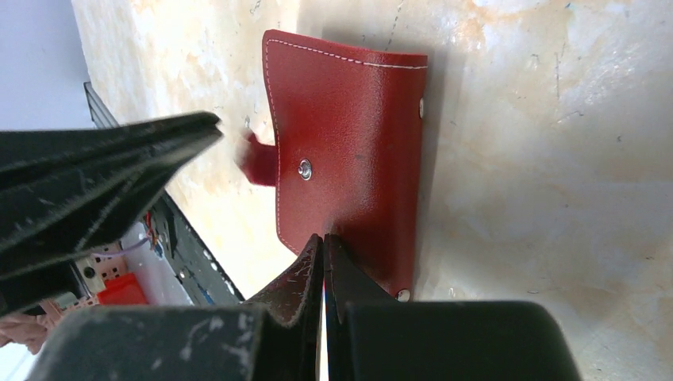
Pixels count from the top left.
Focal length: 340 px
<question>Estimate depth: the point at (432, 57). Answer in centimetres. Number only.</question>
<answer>10.7</answer>
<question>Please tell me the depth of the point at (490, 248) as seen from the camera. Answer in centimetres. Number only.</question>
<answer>11.1</answer>
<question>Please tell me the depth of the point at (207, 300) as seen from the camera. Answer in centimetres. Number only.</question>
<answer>37.3</answer>
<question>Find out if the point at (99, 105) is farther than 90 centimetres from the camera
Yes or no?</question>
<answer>no</answer>
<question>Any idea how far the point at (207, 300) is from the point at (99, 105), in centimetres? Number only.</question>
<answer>42.2</answer>
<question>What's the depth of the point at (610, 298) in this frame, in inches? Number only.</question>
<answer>3.5</answer>
